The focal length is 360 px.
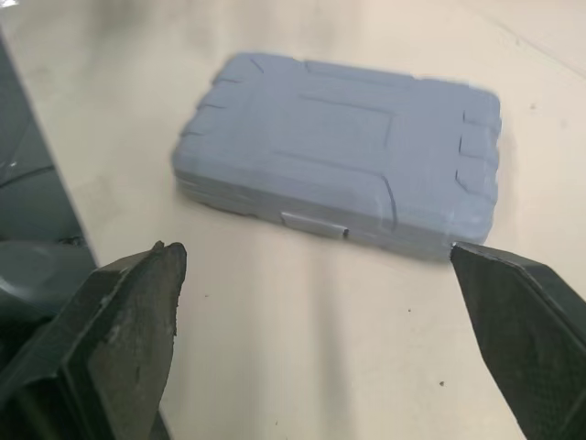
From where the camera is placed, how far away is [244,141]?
22.8 cm

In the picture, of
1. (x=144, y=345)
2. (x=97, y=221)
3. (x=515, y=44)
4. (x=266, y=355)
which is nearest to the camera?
(x=144, y=345)

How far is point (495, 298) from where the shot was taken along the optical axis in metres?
0.08

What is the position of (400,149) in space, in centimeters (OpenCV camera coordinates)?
(6.5, -4.4, 21.5)

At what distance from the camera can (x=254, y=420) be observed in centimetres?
19.1

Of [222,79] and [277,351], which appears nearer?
[277,351]

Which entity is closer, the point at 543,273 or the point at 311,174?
the point at 543,273

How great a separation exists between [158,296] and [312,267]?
15.5 centimetres

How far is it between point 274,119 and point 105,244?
145 mm

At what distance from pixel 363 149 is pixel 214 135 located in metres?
0.10

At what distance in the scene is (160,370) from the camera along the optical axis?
2.97 inches

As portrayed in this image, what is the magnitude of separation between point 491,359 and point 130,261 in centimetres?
8.2

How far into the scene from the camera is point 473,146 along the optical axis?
21.2cm

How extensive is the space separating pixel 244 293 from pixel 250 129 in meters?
0.10

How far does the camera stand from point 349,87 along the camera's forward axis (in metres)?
0.25

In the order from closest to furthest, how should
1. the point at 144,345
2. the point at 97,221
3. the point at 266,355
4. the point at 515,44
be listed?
the point at 144,345, the point at 266,355, the point at 97,221, the point at 515,44

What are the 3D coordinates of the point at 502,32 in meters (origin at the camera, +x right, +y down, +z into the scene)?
(0.201, -0.183, 0.335)

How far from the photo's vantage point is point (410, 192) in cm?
20.0

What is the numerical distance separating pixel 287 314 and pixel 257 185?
8.0cm

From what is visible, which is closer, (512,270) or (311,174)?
(512,270)

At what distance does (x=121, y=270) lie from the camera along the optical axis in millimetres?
71

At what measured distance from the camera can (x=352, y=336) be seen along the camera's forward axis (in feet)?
0.69

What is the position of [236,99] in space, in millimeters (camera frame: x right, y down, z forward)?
(-39, -86, 248)
